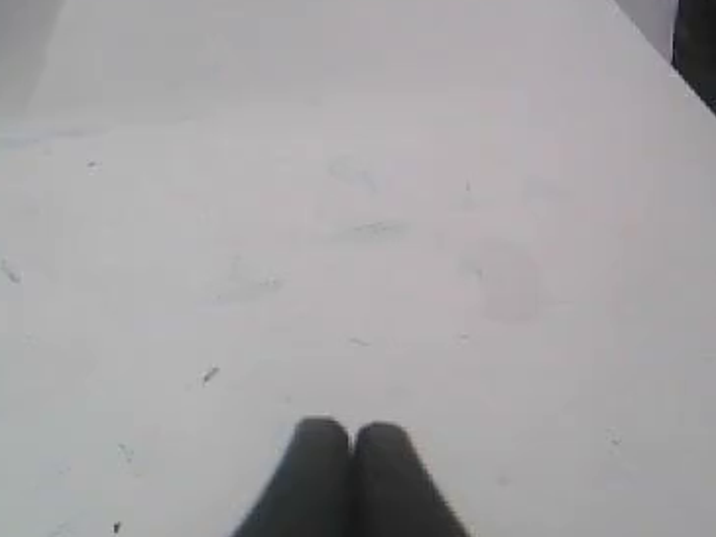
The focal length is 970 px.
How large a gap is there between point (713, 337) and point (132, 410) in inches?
8.05

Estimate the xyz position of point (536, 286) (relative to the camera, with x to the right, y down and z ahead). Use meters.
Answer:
(0.068, 0.007, 0.371)

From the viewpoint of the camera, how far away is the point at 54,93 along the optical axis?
0.512 m

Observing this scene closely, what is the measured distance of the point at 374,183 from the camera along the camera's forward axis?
1.413 feet

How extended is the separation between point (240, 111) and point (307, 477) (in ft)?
1.330

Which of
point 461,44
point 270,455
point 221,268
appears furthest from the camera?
point 461,44

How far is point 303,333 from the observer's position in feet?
1.164

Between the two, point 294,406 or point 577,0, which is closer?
point 294,406

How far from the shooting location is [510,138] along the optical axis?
1.499ft

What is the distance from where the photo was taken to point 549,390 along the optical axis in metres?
0.329

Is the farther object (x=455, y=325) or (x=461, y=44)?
(x=461, y=44)

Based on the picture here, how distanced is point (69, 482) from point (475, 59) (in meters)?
0.318

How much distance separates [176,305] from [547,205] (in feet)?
0.531

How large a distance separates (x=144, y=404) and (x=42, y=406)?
0.035m

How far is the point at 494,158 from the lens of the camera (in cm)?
44.3

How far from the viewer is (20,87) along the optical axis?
1.698 feet

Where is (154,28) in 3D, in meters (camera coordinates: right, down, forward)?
(-0.120, -0.142, 0.568)

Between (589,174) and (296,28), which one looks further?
(296,28)

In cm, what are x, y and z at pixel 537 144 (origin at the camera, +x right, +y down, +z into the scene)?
(8.4, -5.8, 45.2)

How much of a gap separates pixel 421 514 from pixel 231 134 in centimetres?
39.5

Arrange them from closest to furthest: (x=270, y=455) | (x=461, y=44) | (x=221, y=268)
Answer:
(x=270, y=455), (x=221, y=268), (x=461, y=44)

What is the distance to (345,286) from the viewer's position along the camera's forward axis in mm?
375

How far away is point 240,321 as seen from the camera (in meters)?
0.362
